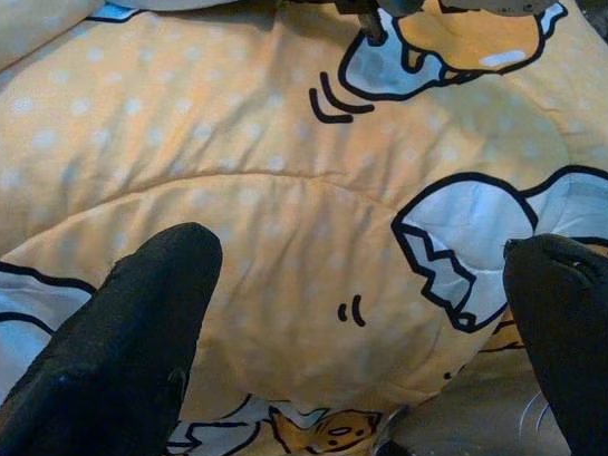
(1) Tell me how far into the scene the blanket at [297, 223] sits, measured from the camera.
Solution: That's 11.4 in.
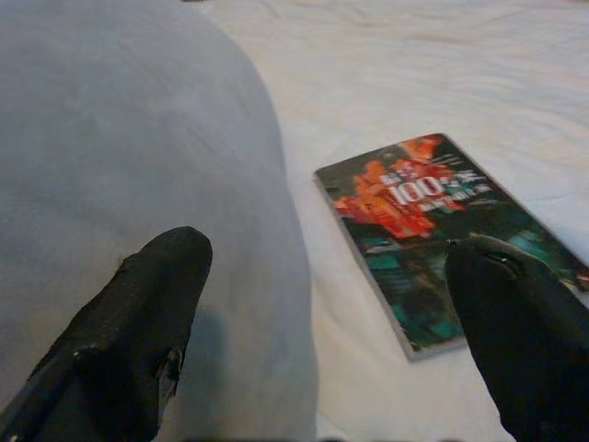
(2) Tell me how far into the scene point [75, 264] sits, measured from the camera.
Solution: That's 4.7 in.
